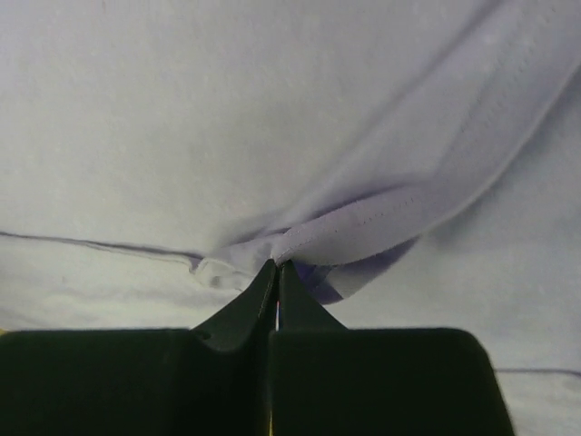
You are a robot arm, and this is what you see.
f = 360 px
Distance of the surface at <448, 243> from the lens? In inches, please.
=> 6 inches.
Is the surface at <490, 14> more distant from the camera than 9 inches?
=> Nope.
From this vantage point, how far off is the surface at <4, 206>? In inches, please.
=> Its depth is about 11 inches.
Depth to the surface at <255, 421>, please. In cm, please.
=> That's 7 centimetres.
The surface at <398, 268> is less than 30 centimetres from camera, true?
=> Yep.
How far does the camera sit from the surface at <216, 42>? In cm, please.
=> That's 14 centimetres.
